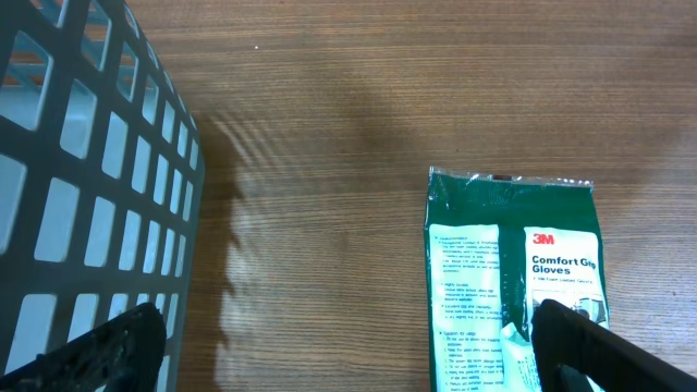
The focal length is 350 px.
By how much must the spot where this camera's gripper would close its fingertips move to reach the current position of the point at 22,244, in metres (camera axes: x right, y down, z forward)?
(-0.097, -0.019, 0.009)

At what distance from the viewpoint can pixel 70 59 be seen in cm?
12.4

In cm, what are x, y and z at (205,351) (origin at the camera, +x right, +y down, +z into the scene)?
(-10.7, 11.4, 25.9)

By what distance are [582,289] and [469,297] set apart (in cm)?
8.3

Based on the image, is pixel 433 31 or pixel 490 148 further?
pixel 433 31

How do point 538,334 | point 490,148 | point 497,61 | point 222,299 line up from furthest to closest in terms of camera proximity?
point 497,61, point 490,148, point 222,299, point 538,334

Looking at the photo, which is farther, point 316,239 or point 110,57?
point 316,239

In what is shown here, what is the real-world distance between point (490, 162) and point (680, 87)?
0.195 metres

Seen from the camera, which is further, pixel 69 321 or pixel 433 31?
pixel 433 31

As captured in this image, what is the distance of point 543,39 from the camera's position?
0.332 metres

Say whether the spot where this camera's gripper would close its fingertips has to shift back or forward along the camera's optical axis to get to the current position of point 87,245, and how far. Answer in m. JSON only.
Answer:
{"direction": "forward", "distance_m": 0.039}

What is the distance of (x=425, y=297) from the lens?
0.882 ft

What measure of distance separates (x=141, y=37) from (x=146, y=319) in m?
0.154

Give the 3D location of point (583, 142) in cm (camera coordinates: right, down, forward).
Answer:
(20.2, -4.7, 30.4)

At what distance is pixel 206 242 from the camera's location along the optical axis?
0.922 ft

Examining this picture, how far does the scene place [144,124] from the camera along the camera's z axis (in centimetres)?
17.5

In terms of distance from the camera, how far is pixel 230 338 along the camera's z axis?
0.261m

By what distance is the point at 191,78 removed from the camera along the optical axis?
323mm

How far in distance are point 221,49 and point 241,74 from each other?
35 mm

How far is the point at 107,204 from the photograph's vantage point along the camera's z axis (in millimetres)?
150

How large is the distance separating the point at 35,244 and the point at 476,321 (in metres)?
0.248

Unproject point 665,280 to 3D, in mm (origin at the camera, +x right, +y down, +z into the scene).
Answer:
(246, 65, 272)

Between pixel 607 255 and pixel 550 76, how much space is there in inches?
6.45

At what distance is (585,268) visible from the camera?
260 millimetres

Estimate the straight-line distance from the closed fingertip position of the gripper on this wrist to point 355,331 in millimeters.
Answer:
180

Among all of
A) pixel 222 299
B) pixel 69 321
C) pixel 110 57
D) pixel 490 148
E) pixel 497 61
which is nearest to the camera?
pixel 69 321

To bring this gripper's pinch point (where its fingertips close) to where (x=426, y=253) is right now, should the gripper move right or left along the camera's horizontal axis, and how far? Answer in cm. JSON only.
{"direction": "right", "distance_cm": 5.9}
